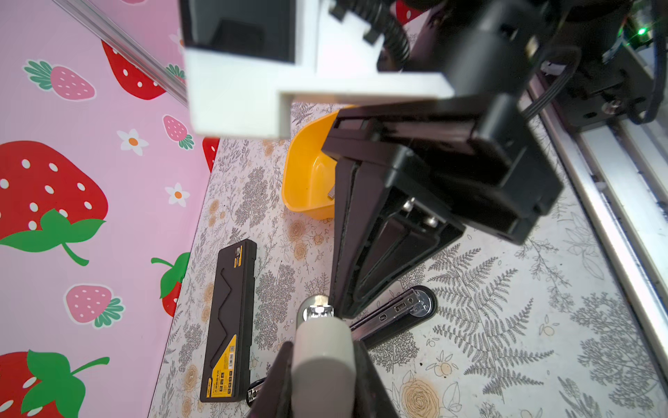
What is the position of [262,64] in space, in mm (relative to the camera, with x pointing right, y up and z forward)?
(-18, 41, 66)

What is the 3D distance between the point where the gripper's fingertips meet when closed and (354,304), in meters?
0.042

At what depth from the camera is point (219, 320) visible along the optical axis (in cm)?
42.1

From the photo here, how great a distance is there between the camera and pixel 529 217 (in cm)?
9.6

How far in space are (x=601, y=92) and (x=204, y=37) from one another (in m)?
0.391

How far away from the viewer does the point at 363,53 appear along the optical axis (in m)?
0.092

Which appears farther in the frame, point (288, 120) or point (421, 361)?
point (421, 361)

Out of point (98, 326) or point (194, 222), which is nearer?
point (98, 326)

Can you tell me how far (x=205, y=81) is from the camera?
6.3cm

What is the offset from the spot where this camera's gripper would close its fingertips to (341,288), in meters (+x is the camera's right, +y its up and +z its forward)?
(0.009, 0.017, 0.029)

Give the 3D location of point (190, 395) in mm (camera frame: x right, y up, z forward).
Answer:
(-244, -300, 426)

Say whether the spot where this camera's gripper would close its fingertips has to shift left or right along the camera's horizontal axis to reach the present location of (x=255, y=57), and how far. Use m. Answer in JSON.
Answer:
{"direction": "left", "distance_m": 0.019}

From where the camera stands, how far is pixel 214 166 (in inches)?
27.48

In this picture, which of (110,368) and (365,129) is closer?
(365,129)

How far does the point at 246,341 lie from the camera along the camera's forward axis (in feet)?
1.270

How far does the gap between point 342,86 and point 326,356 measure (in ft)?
0.260

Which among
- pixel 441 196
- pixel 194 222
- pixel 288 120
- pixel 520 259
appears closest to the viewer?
pixel 288 120

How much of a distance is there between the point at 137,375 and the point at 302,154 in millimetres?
548

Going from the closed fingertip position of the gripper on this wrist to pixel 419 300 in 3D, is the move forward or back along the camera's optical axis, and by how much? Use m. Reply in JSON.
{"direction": "forward", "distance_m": 0.174}

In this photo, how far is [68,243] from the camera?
0.443 metres

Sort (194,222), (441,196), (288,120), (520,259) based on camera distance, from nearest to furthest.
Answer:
(288,120)
(441,196)
(520,259)
(194,222)

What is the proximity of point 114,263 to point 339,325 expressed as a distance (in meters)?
0.612

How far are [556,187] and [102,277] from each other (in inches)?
26.60

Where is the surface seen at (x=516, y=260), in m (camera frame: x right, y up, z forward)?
(0.206, -0.041, 0.250)

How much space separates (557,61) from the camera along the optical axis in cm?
27.9

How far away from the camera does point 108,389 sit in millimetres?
449

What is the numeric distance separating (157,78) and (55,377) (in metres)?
0.655
